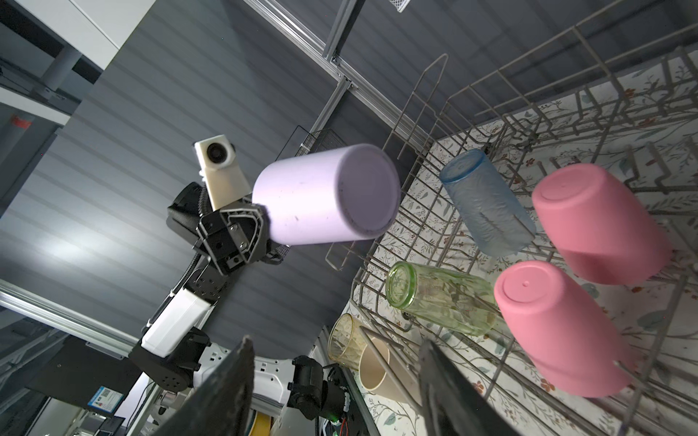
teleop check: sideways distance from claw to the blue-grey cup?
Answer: Right 21.5 cm.
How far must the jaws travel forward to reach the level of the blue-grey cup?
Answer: Approximately 24.3 cm.
